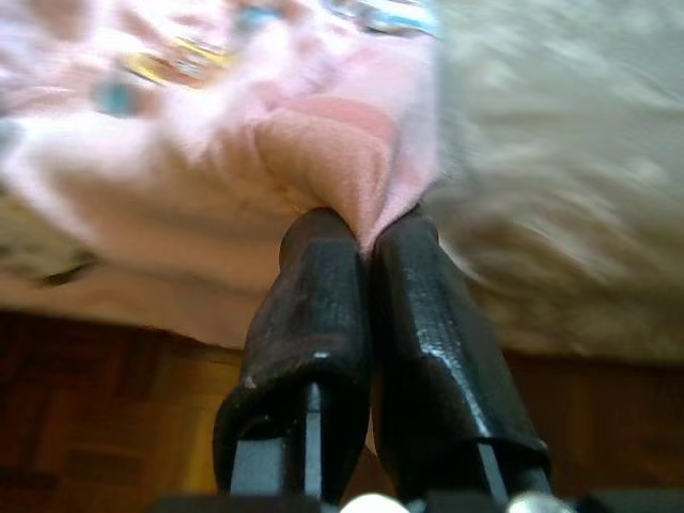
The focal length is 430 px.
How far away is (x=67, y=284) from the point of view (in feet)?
1.01

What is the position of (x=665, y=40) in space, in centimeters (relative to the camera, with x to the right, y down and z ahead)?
(29.6, -19.2, 38.0)

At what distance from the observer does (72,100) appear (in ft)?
1.07

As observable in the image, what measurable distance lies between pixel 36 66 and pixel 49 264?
163mm

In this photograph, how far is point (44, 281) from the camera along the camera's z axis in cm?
31.0

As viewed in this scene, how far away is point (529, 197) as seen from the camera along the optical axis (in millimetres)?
340

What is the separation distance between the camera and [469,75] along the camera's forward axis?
37.0 cm

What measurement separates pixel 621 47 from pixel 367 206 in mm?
434

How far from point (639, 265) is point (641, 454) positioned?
0.69 m

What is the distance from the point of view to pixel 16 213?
0.943 ft

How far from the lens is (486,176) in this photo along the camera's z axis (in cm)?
34.3

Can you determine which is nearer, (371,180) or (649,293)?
(371,180)

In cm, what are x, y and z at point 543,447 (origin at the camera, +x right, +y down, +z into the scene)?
(3.4, 3.2, 6.9)

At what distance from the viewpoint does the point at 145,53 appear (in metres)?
0.34

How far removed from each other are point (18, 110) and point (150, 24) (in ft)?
0.40

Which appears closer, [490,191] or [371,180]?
[371,180]

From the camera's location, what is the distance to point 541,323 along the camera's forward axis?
420 mm

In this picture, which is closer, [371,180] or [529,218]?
[371,180]

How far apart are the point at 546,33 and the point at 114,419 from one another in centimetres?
91.4

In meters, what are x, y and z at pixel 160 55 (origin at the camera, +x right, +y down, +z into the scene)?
(-0.141, -0.158, 0.337)

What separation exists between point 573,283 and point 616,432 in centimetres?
66.6
